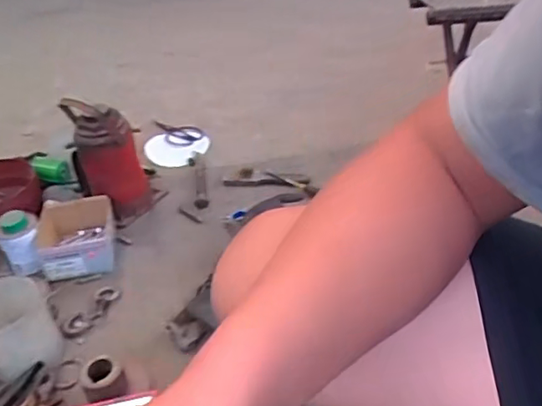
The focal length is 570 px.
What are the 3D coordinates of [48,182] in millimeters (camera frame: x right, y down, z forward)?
(-570, -53, 1452)

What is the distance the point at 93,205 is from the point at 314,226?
39.25 inches

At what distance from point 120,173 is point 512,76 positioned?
107.5cm

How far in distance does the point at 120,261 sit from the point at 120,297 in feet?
0.368

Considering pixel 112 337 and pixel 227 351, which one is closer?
pixel 227 351

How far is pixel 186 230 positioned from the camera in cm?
125.9

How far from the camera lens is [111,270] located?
117.2 cm

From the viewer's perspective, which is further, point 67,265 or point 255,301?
point 67,265

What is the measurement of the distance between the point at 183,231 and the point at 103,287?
0.215m

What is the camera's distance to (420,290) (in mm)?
366

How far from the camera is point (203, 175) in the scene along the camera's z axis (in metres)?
1.450

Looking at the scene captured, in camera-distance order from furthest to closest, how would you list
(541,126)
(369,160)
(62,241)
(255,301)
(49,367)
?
(62,241) > (49,367) > (369,160) > (255,301) > (541,126)

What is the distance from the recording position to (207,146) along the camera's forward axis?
5.177 ft

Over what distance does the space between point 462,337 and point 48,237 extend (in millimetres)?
1068

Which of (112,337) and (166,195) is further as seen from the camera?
(166,195)

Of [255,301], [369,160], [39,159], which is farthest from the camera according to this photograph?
[39,159]

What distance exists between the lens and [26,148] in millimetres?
1973

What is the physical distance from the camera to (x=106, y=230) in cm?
128.6

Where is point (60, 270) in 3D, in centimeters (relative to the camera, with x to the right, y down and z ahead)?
(-42.3, 13.5, 115.0)

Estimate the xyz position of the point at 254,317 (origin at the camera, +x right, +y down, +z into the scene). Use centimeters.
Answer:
(-0.9, 6.7, 33.2)

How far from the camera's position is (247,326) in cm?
32.9

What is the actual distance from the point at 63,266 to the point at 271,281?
35.56 inches

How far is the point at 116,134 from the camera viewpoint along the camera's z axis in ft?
3.962
